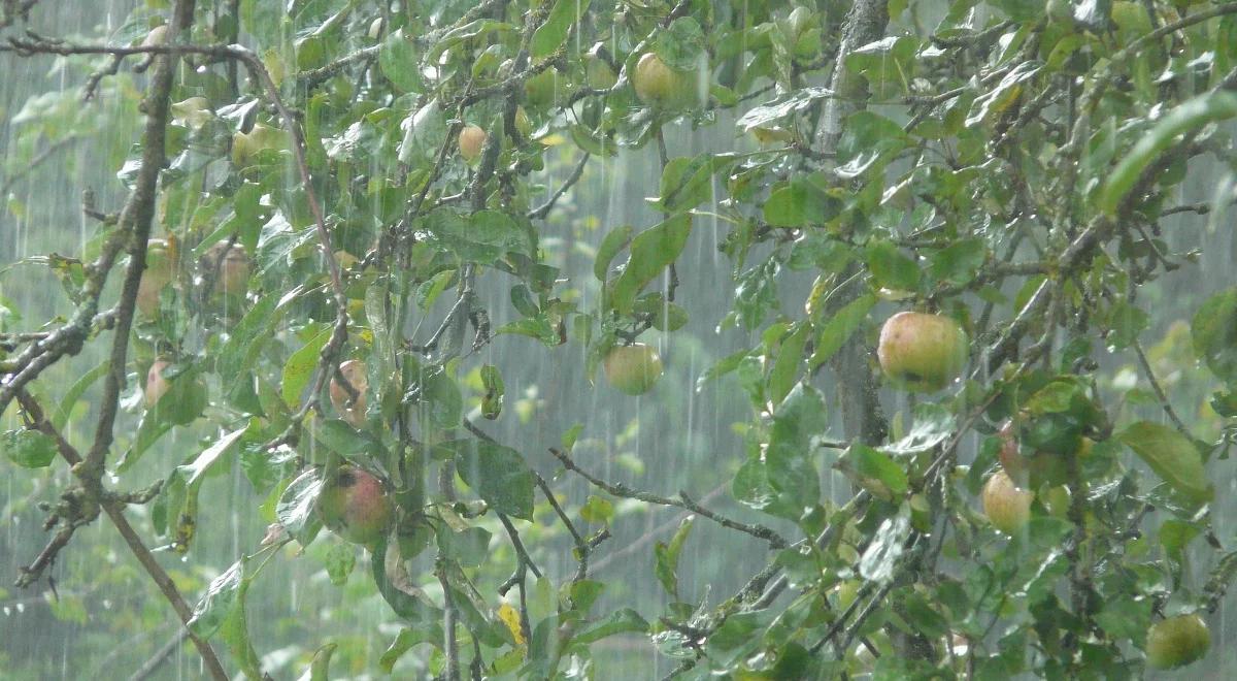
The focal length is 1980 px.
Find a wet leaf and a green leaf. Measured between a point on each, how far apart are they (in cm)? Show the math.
Wet leaf: pixel (1170, 458), depth ≈ 131.2 cm
Green leaf: pixel (786, 458), depth ≈ 132.0 cm
Difference in the image plane ≈ 25.4 cm
Depth difference = 132.0 - 131.2 = 0.8 cm
Distance = √(difference in the image plane² + depth difference²) = √(25.4² + 0.8²) = 25.4 cm
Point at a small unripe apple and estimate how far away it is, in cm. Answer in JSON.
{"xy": [922, 351], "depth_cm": 145.6}
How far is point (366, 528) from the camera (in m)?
1.546
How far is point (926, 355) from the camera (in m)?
1.456
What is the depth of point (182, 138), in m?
1.751
